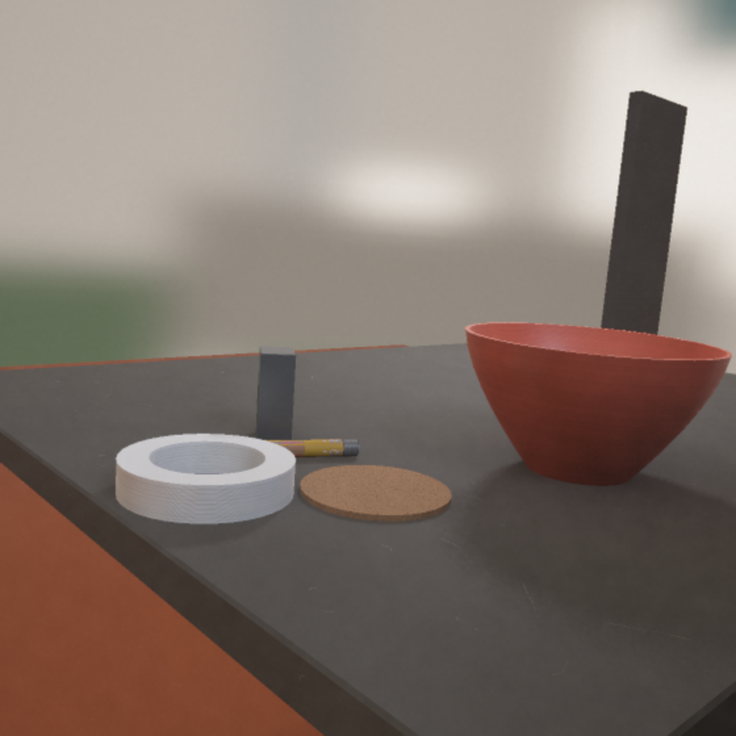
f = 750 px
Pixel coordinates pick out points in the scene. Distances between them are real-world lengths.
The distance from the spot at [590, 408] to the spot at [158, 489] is 29.1 cm.
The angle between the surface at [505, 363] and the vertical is 18°.
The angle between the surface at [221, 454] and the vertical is 0°.
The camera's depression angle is 10°.
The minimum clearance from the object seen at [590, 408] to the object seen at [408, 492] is 7.6 cm.
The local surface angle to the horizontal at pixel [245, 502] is 90°.
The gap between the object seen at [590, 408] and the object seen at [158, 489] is 16.0 cm.
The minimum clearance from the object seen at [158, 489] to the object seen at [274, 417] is 6.5 cm.
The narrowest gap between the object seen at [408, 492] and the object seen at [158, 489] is 0.5 cm.
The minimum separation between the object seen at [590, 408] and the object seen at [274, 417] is 13.9 cm.
